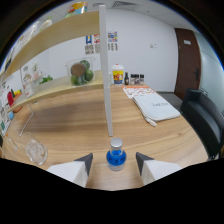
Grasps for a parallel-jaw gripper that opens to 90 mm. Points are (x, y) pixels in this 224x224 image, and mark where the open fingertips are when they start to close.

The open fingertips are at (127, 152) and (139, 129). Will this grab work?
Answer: No

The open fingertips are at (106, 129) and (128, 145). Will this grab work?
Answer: No

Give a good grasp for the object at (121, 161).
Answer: [[105, 144], [129, 157]]

